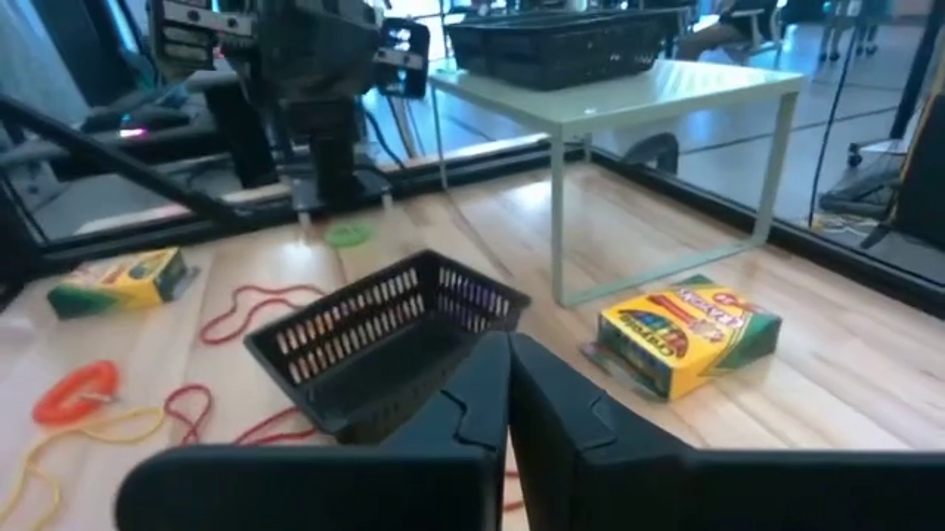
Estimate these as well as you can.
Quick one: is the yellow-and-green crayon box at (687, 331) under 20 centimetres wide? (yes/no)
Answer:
yes
